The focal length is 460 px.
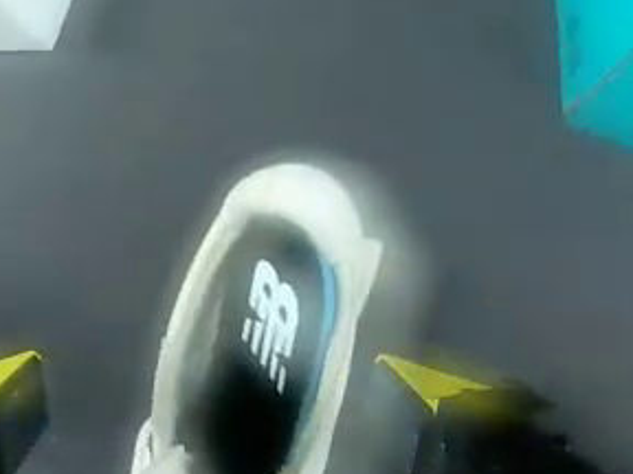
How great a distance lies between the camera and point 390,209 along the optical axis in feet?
0.900

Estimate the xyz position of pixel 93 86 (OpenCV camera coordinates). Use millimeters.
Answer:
(-154, -105, 286)

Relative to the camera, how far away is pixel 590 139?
0.277m

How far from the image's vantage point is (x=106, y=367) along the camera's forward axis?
26.7 centimetres

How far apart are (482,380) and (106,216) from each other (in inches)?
10.19

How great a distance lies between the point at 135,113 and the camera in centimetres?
28.3

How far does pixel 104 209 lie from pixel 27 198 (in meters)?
0.064

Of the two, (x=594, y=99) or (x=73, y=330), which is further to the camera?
(x=73, y=330)

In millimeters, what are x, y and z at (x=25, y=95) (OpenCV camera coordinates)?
(-216, -106, 287)

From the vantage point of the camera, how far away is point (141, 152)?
0.919 ft

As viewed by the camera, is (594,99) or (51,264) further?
(51,264)

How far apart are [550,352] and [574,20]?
0.697ft

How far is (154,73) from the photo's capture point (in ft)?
0.937

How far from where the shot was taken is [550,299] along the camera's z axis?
0.879 ft

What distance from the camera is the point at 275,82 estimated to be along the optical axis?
0.930ft

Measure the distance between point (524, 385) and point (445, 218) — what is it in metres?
0.119

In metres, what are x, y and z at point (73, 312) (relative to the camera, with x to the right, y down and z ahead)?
(-0.155, 0.053, 0.270)

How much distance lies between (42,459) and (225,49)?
31.6cm

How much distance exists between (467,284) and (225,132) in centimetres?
17.6

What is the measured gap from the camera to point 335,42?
28.6 cm
